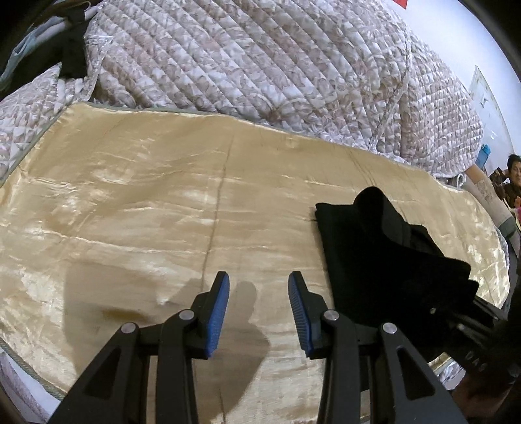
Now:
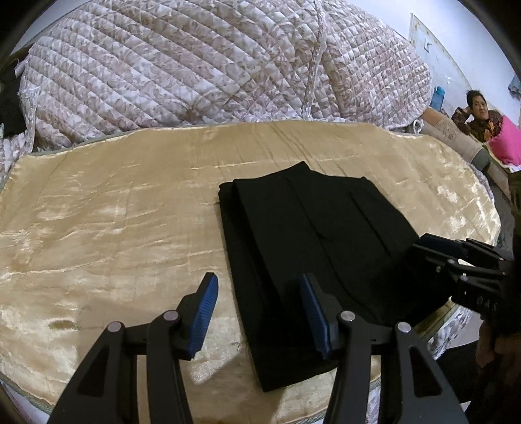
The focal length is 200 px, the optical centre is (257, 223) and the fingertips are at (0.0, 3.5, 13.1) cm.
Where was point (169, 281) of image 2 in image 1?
[276, 291]
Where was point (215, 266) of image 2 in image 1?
[312, 282]
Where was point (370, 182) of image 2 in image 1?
[426, 232]
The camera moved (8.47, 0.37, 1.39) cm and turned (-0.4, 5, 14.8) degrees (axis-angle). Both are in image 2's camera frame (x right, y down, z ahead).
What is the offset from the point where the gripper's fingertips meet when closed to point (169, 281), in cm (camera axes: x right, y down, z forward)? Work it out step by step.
Match in image 1: (276, 291)
Lens distortion: too large to triangulate
Estimated depth: about 14.4 cm
Right of the camera: about -7.0 cm
Down from the camera: about 4.6 cm
From the fingertips = (right, down, depth) - fingertips = (-7.0, 4.6, 14.4) - (0.0, 3.5, 13.1) = (-7.0, 1.1, 1.3) cm
Between the fingers? no
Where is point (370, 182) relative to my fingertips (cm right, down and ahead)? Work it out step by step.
Match in image 1: (426, 232)
Lens distortion: too large to triangulate
Estimated depth: about 24.6 cm
Right of the camera: about 15.9 cm
Down from the camera: about -5.8 cm
From the fingertips = (right, down, depth) - fingertips = (15.9, -5.8, 24.6) - (0.0, 3.5, 13.1) = (15.9, -9.3, 11.5) cm
Between the fingers? no
